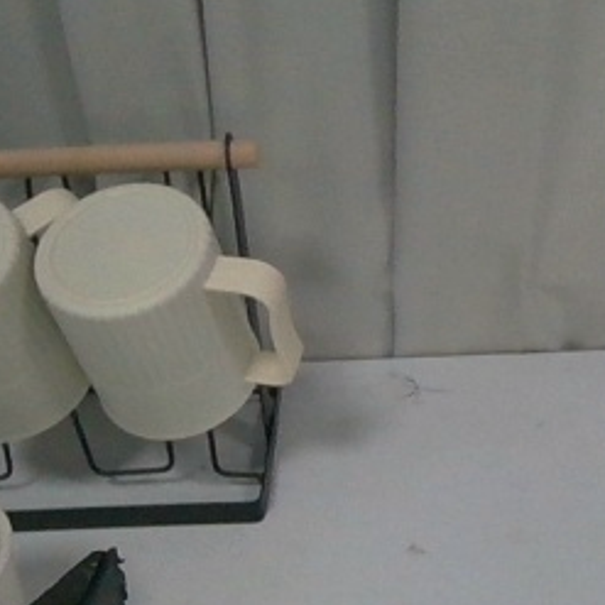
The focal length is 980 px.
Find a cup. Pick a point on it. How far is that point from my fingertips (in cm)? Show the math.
Where the fingertips would meet: pixel (479, 557), depth ≈ 10.0 cm
Cup: pixel (138, 282), depth ≈ 39.2 cm
Ahead = object depth − fingertip depth = 39.2 − 10.0 = 29.2 cm
Right of the fingertips ≈ -11.4 cm
Down from the fingertips ≈ -4.5 cm
Straight-line distance = √(ahead² + right² + down²) = √(29.2² + (-11.4)² + (-4.5)²) = 31.7 cm
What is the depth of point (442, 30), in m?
0.49
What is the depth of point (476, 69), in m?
0.50
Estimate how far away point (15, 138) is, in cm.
51.7
